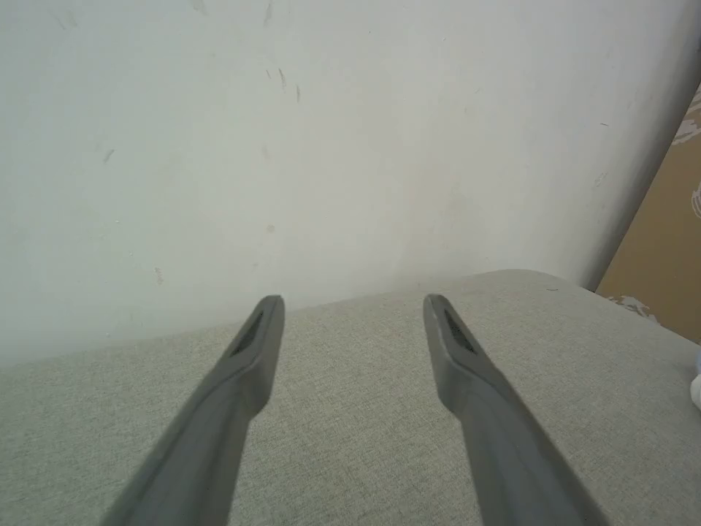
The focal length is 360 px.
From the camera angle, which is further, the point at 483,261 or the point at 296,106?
the point at 483,261

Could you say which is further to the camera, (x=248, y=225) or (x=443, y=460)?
(x=248, y=225)

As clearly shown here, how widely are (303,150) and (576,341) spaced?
0.347 metres

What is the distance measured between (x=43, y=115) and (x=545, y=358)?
46.5 centimetres

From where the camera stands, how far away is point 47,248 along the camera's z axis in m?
0.346

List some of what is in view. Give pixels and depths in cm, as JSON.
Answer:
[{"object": "pale wall", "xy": [266, 147], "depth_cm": 39.9}]

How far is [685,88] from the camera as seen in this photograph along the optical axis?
772mm

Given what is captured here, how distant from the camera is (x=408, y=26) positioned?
0.411m

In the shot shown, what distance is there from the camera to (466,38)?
0.454 meters

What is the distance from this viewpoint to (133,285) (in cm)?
40.1

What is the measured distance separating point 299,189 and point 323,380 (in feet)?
0.835

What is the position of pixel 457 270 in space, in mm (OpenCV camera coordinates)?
(201, 15, 670)

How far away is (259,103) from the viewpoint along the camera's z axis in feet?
1.227

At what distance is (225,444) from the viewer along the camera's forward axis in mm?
66

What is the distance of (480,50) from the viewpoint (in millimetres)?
474

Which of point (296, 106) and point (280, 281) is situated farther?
point (280, 281)

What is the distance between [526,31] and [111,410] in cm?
65.1

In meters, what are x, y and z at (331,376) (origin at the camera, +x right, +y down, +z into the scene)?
(-0.014, 0.083, 0.266)
